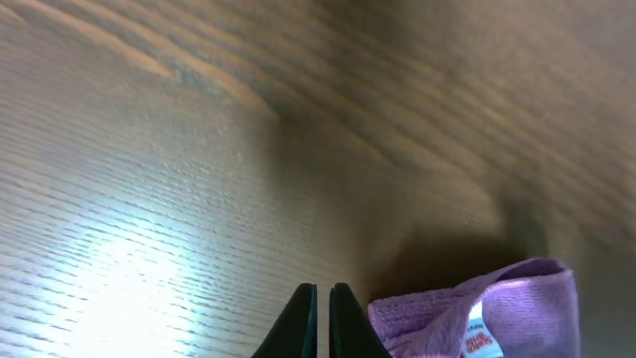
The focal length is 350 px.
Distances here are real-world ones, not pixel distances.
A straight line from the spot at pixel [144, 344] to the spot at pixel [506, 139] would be ten inches long.
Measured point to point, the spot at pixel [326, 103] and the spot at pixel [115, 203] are five inches apart.
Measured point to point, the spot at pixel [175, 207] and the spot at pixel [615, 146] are thirteen inches apart.
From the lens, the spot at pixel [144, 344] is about eight inches away.
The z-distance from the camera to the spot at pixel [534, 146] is ten inches.
